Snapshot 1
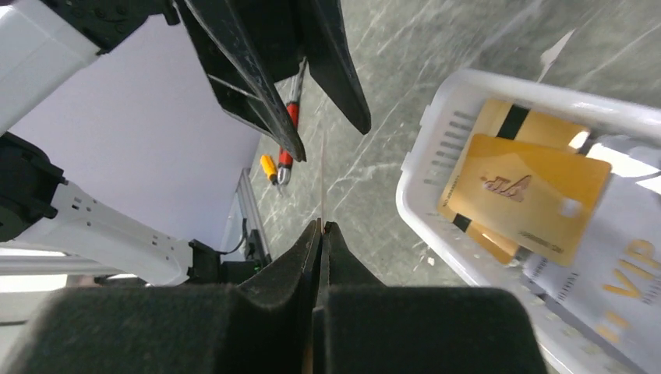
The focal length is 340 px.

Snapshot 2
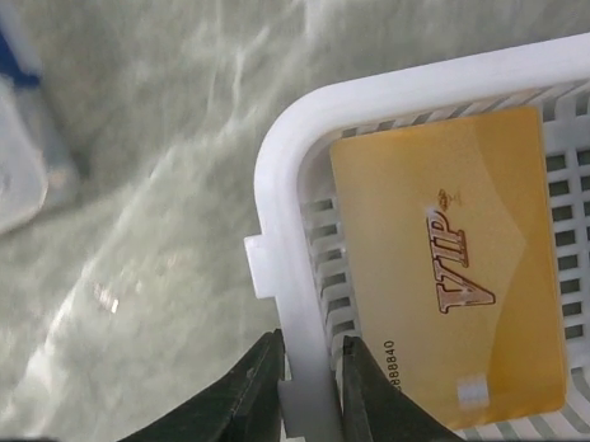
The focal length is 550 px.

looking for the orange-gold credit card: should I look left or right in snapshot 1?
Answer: right
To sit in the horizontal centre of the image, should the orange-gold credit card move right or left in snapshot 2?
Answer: left
